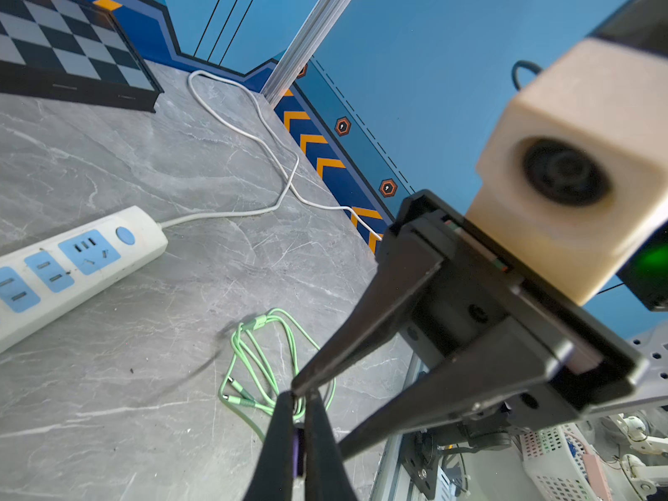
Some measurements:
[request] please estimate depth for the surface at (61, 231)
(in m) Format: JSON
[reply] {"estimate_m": 0.233}
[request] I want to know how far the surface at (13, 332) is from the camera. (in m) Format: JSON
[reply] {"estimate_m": 0.164}
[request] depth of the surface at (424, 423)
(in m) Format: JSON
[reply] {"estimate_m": 0.108}
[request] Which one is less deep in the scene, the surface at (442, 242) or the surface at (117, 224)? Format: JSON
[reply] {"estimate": "surface at (442, 242)"}
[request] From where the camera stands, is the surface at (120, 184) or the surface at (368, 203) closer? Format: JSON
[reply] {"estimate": "surface at (120, 184)"}
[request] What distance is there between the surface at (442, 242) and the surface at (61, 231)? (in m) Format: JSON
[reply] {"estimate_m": 0.318}
